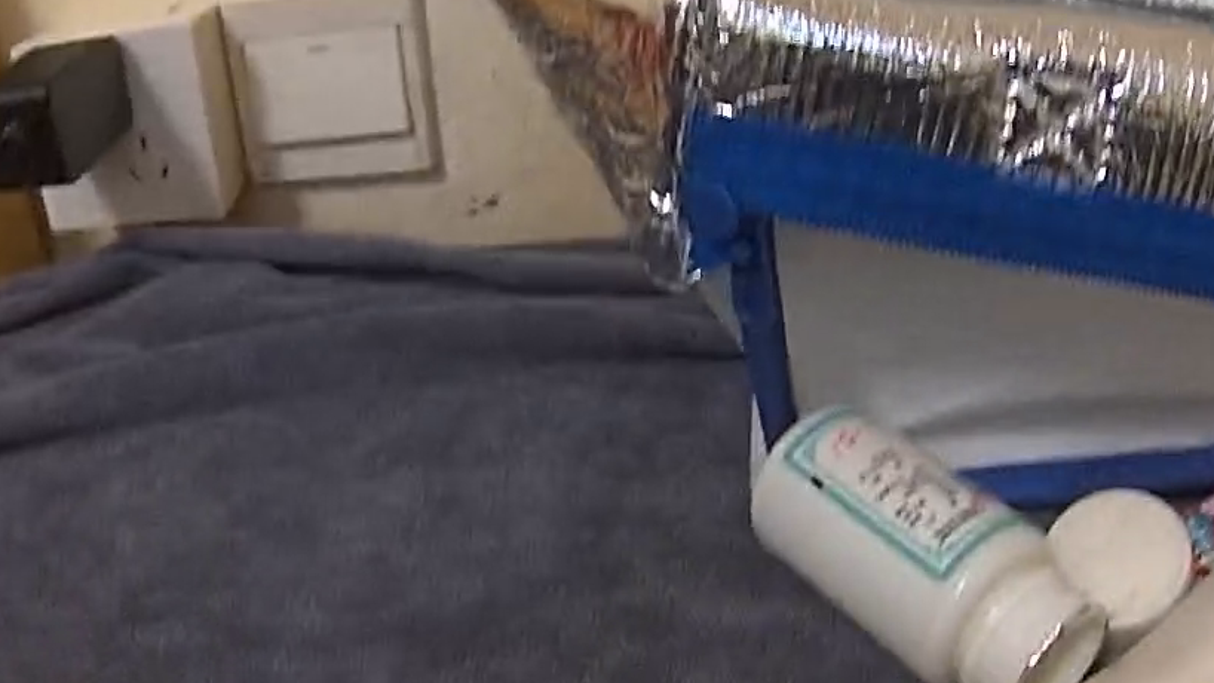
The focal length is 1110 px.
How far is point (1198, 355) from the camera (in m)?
0.220
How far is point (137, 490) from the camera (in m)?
0.298
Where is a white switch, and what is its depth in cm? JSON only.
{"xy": [325, 66], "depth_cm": 43.8}
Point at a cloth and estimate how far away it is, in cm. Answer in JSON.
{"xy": [432, 508], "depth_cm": 28.3}
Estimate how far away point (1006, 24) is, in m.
0.169
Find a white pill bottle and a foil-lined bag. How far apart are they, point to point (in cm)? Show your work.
White pill bottle: at (903, 542), depth ≈ 21.0 cm
Foil-lined bag: at (1084, 113), depth ≈ 17.0 cm
Gap in the image plane ≈ 8.0 cm
Depth gap = 21.0 - 17.0 = 4.0 cm
Straight-line distance = √(gap in the image plane² + depth gap²) = √(8.0² + 4.0²) = 8.9 cm
